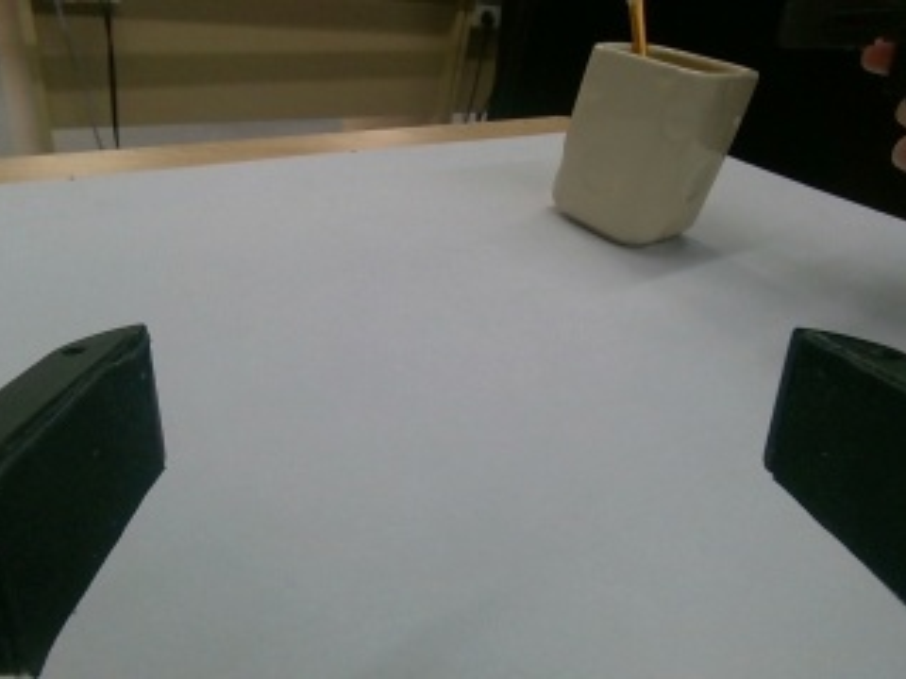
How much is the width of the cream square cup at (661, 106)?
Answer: 3.7 inches
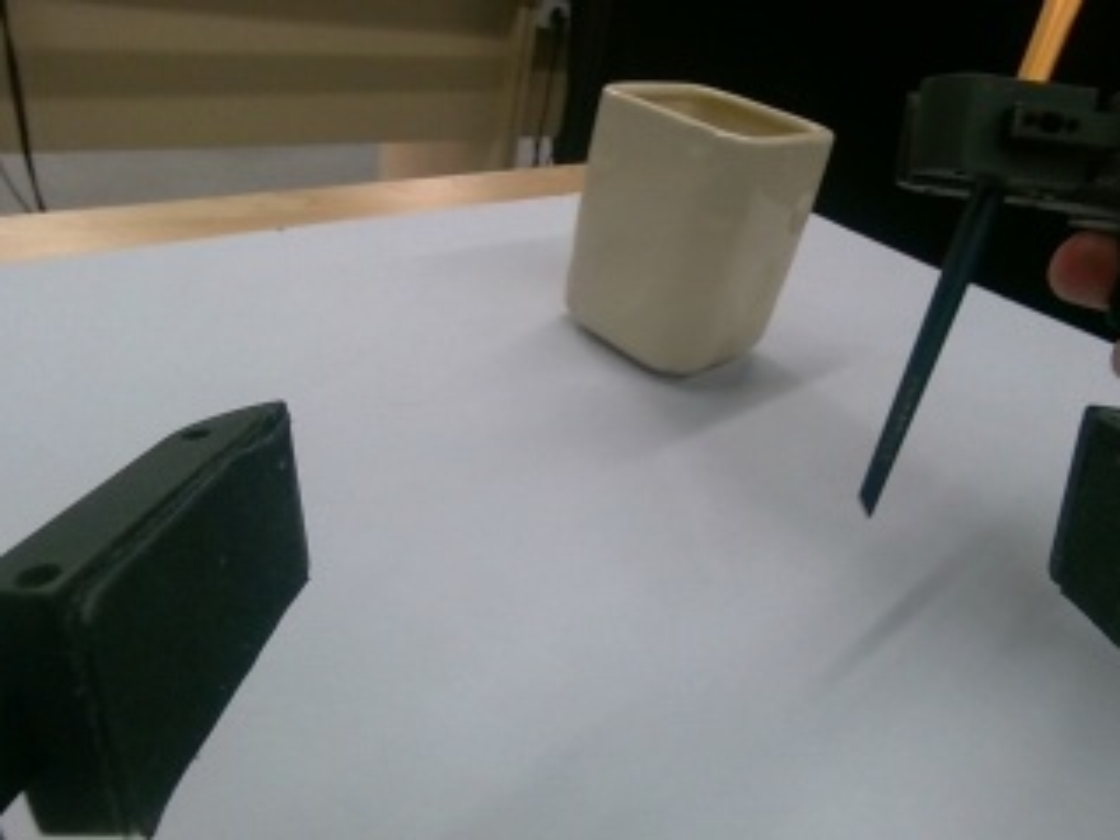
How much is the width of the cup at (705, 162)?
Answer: 3.7 inches
